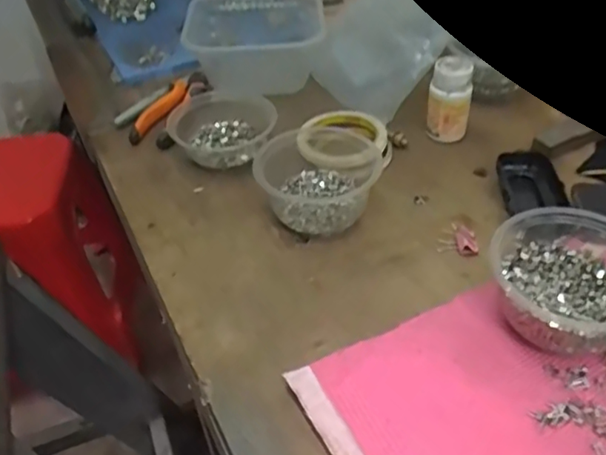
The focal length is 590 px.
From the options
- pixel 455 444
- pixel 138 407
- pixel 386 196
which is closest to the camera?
pixel 455 444

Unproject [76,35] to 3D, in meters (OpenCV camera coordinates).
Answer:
(-0.340, -0.288, 0.888)

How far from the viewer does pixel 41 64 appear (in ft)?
4.69

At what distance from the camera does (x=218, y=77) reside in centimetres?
73.3

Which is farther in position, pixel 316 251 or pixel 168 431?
pixel 168 431

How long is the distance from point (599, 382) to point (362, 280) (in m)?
0.20

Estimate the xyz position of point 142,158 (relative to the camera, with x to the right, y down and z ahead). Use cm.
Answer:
(-18.1, -7.7, 66.6)

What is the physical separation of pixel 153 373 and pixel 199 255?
2.673 feet

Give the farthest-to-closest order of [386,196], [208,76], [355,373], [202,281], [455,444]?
[208,76] → [386,196] → [202,281] → [355,373] → [455,444]

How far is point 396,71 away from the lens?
667mm

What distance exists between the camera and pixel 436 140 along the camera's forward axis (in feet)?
2.15

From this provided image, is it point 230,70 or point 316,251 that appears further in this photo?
point 230,70

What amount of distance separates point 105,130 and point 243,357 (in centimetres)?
38.2

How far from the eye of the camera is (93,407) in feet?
3.13

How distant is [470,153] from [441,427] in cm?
33.5

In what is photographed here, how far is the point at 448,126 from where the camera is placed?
0.64m

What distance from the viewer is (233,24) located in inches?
32.44

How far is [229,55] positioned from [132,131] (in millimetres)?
157

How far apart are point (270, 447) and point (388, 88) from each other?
429 millimetres

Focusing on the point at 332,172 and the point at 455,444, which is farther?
the point at 332,172

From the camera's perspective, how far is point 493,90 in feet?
2.26

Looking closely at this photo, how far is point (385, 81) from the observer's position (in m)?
0.68

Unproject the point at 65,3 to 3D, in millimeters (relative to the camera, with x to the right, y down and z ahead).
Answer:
(-406, -384, 1012)
